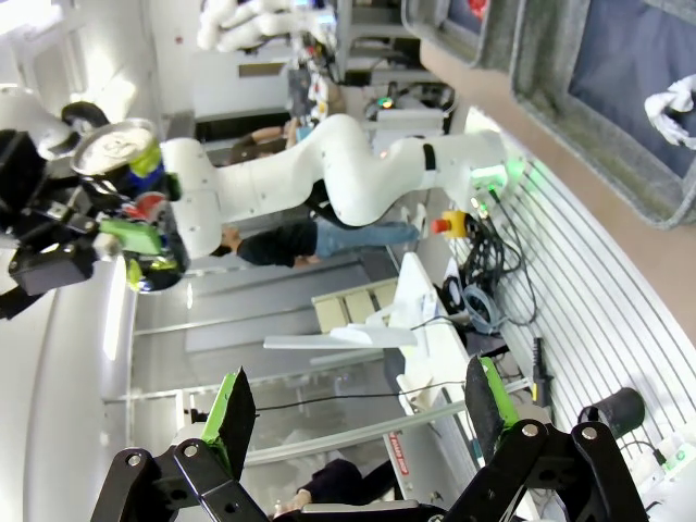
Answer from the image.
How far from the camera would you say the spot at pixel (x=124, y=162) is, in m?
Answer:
About 0.184 meters.
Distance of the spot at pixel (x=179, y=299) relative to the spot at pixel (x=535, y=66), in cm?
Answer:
About 348.4 centimeters.
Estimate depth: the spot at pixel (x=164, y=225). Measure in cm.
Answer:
About 23.1 centimeters.
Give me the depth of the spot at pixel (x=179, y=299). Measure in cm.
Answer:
About 340.1 centimeters.
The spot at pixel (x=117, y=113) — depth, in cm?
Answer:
About 316.0 centimeters.
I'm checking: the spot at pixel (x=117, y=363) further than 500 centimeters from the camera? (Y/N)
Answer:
N.
